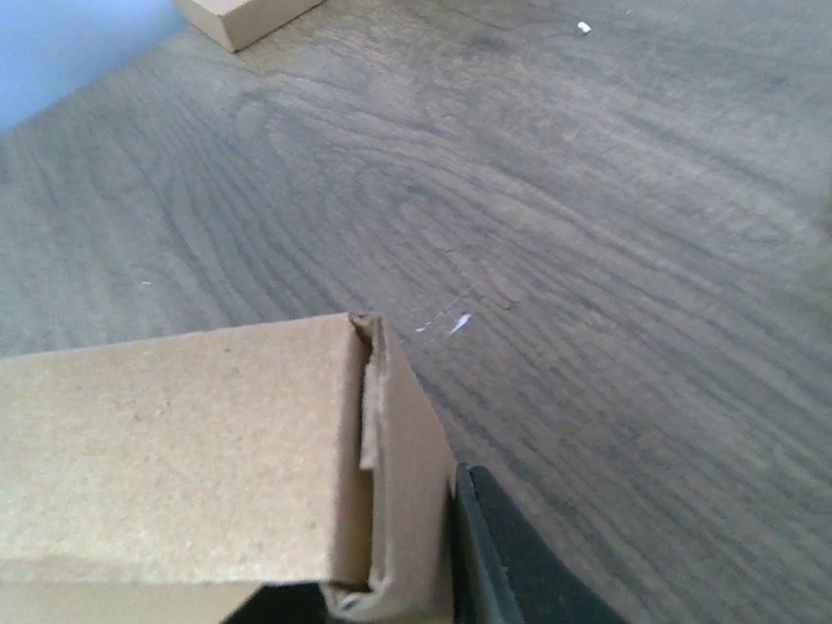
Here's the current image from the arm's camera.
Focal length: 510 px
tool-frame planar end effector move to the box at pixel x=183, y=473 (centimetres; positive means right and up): -2.6, 3.3
